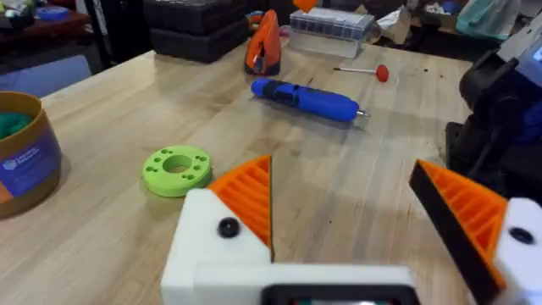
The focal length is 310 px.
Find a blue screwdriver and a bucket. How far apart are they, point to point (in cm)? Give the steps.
Blue screwdriver: pixel (330, 105), depth ≈ 52.9 cm
Bucket: pixel (30, 155), depth ≈ 33.5 cm
Offset across the image ≈ 37.5 cm
Depth offset = 52.9 - 33.5 = 19.4 cm
Distance = sqrt(offset across the image^2 + depth offset^2) = sqrt(37.5^2 + 19.4^2) = 42.2 cm
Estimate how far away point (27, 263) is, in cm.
30.7
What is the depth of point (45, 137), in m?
0.351
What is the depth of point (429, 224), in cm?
37.1
